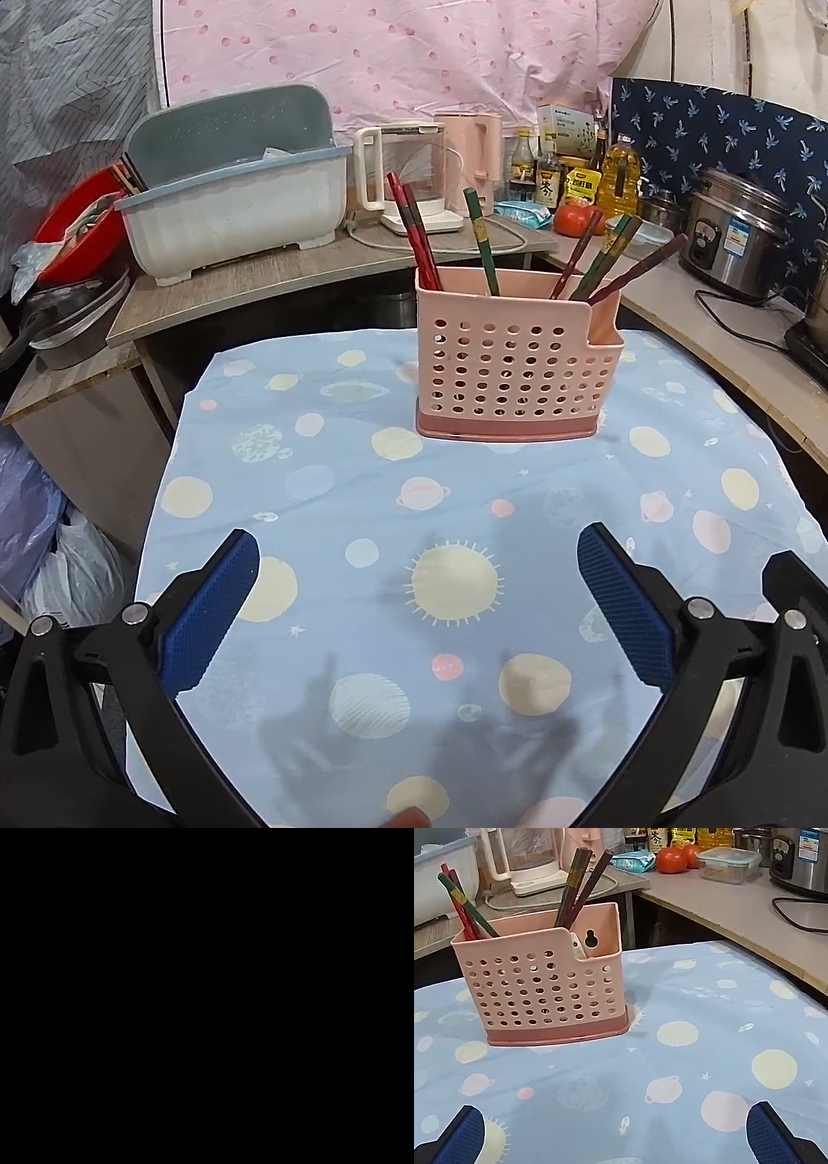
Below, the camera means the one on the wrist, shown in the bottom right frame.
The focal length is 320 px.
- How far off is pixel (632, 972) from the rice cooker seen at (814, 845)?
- about 54 centimeters
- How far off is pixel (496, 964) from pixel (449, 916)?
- about 47 centimeters
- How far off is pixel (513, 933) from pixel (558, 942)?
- about 9 centimeters
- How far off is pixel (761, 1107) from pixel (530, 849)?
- about 104 centimeters
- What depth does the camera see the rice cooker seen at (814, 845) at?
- about 60 centimeters
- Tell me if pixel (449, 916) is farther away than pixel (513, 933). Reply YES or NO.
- YES
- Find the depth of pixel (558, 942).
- about 32 centimeters
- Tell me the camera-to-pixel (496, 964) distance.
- about 33 centimeters
